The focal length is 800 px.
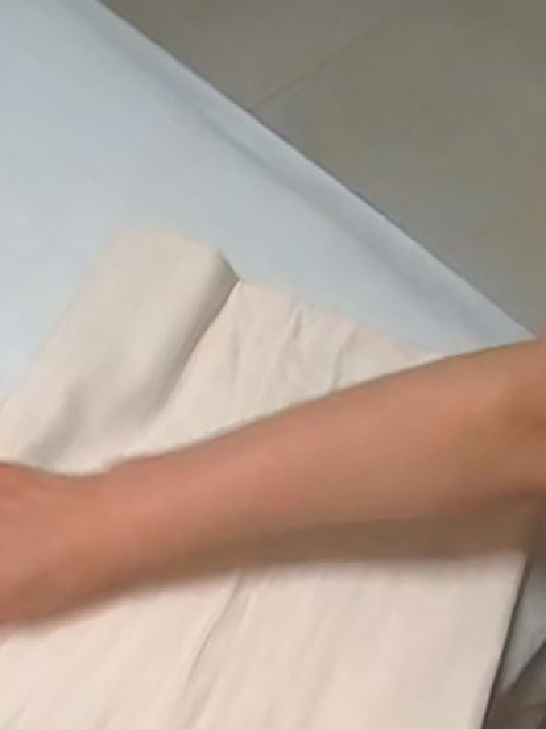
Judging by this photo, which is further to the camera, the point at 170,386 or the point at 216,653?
the point at 170,386

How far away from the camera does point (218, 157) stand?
2.379 feet

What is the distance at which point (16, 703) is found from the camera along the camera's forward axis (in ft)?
1.50

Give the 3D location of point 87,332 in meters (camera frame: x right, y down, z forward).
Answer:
(-0.130, -0.023, 0.550)

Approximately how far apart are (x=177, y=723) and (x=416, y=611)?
0.15m

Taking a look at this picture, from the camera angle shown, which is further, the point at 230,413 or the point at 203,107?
the point at 203,107

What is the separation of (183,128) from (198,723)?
500 millimetres

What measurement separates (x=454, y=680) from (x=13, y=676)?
245mm

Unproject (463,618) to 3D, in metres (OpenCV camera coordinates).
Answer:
(0.106, 0.141, 0.488)

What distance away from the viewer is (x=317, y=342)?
578mm

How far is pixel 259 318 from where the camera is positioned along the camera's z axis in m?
0.58

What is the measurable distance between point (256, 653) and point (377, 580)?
8.1 centimetres

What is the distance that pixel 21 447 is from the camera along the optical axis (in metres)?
0.52

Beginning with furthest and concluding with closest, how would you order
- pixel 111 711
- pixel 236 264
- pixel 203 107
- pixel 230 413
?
pixel 203 107, pixel 236 264, pixel 230 413, pixel 111 711

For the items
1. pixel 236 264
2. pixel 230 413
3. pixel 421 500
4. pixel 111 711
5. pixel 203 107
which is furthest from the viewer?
pixel 203 107

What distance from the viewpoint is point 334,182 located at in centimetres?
72.1

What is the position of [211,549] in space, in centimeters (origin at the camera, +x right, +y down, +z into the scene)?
(-3.4, 9.7, 44.2)

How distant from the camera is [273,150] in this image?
73.7cm

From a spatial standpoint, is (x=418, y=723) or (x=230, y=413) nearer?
(x=418, y=723)

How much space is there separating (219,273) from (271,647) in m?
0.25

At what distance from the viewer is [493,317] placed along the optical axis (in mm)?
659

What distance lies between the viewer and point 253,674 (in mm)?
475

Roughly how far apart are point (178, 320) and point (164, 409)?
0.06 meters
